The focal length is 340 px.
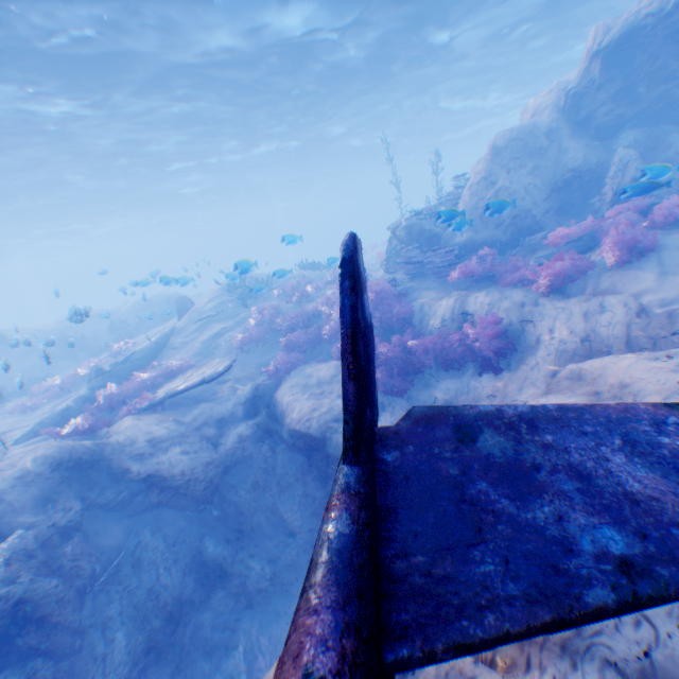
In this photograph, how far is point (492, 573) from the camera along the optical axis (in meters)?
1.60

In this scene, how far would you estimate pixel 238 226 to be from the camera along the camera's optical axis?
260 ft

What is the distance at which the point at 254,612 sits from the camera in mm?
9977

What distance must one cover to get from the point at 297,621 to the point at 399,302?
441 inches

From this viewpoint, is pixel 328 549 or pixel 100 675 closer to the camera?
pixel 328 549

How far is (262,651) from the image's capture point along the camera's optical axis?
30.0 feet

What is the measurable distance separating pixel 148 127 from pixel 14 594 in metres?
23.3

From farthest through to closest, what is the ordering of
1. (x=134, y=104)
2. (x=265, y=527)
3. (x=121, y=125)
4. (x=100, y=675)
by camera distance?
(x=121, y=125), (x=134, y=104), (x=265, y=527), (x=100, y=675)

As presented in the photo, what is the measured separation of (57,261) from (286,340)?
245 feet

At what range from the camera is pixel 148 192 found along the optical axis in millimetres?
33906

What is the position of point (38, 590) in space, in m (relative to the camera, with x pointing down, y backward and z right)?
(4.47, -6.05, -5.36)

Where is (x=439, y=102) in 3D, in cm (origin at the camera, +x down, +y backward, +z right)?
(-1985, -2842, 839)

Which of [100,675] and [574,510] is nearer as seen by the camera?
[574,510]

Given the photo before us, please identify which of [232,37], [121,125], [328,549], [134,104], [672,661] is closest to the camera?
[328,549]

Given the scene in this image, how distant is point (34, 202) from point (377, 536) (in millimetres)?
39323

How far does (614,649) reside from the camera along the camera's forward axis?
6.97 ft

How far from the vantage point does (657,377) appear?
478 cm

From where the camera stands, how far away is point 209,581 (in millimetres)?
9422

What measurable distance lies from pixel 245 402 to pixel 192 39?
14835 millimetres

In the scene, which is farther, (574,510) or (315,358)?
(315,358)

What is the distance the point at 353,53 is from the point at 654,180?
16.9 meters

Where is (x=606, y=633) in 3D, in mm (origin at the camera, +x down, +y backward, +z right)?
(1907, -2199, 1728)

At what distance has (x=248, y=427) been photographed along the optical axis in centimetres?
1011
